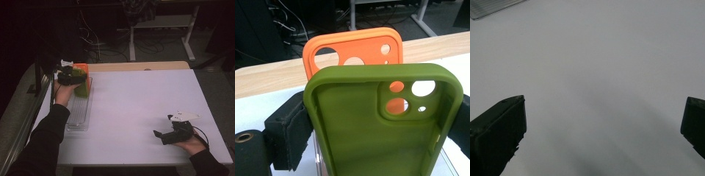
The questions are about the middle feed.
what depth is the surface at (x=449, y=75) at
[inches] 2.6
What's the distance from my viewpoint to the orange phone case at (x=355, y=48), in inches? 4.5
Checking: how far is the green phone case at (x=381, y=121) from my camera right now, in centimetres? 9.0
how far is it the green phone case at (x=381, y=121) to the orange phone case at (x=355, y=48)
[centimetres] 5.6
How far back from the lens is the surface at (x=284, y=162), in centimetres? 7.0
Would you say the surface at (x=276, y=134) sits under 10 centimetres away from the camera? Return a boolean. True
